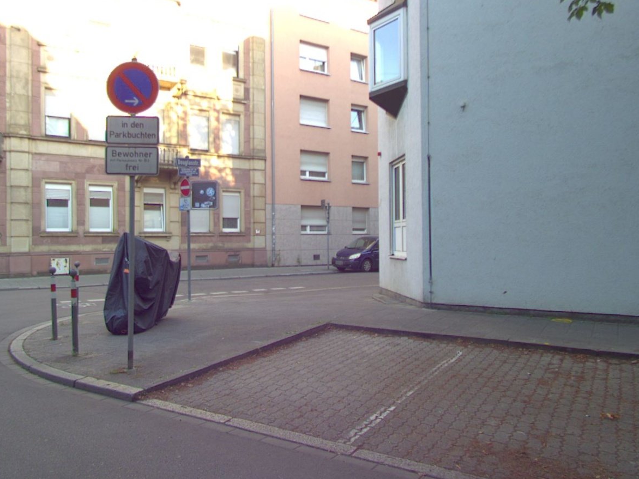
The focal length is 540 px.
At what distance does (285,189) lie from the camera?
26.7 meters

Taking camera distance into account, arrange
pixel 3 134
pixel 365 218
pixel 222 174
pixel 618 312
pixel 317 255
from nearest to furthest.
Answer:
pixel 618 312, pixel 3 134, pixel 222 174, pixel 317 255, pixel 365 218

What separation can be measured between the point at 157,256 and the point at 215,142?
647 inches

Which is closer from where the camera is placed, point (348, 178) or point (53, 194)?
point (53, 194)

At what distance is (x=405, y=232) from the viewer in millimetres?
12062

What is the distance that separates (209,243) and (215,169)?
329 cm

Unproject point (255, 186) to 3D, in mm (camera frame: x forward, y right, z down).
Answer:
(25506, -3026, -2460)

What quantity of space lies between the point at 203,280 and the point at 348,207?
11.0 meters

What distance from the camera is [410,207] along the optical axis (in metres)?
11.2

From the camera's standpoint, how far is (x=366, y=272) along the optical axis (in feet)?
82.0

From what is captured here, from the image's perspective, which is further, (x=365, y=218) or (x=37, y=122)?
(x=365, y=218)

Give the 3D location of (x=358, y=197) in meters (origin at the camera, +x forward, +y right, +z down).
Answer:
(29.90, 2.06, -2.21)

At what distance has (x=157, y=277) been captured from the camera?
8588mm

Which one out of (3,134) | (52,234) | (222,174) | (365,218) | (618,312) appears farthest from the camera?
(365,218)

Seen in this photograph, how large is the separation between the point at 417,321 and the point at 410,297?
99.6 inches

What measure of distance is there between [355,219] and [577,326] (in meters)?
21.4

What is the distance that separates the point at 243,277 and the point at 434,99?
44.5ft

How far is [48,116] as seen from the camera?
19.6 meters

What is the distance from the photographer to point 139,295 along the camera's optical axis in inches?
322

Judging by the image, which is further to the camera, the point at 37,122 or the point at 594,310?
the point at 37,122

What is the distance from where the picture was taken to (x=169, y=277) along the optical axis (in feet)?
29.9

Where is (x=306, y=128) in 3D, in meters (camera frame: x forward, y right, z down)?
(27.56, -0.67, -5.46)

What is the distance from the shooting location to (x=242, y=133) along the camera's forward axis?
25264mm
